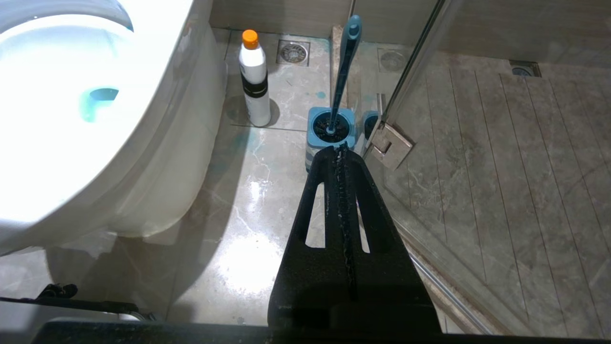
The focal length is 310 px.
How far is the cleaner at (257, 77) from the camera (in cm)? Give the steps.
Real size ≈ 5.9 cm
Opposite edges: (241, 80), (267, 76)
Size in pixels = √((267 - 241)² + (80 - 76)²) = 26 px
Depth = focal length × real size / size in pixels = 310 × 5.9 / 26 = 70.3 cm
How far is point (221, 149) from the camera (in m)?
0.81
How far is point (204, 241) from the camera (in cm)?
71.3
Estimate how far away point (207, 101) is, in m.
0.76
